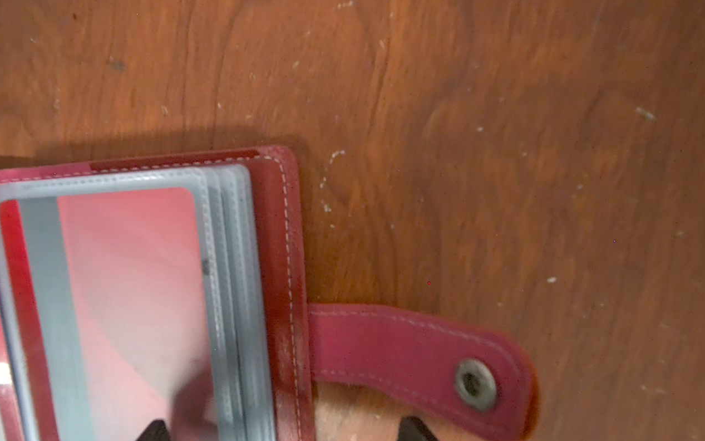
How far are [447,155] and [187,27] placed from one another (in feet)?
0.248

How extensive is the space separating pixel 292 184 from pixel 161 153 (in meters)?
0.038

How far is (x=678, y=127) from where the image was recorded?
4.23 inches

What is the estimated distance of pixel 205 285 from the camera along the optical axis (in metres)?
0.086

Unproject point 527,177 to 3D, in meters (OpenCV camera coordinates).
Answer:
(0.043, -0.010, 0.106)

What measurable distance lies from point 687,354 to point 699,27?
76 millimetres

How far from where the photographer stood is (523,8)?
0.330ft

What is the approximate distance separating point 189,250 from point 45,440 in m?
0.069

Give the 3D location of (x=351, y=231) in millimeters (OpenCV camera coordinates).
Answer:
(-1, 3, 104)

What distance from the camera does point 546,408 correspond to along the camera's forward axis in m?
0.116

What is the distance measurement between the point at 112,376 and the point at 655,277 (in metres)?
0.143

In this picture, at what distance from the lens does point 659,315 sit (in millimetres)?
114

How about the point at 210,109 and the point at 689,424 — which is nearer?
the point at 210,109

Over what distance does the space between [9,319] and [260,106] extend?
87 mm

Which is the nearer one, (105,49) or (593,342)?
(105,49)

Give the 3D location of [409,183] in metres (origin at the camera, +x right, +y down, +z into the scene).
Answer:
(0.014, -0.009, 0.104)

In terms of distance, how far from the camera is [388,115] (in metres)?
0.101

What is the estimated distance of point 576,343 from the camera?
0.373 ft

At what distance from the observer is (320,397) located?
0.111 m

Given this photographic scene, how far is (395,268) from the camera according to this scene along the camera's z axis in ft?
0.350

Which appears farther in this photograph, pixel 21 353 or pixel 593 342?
pixel 593 342
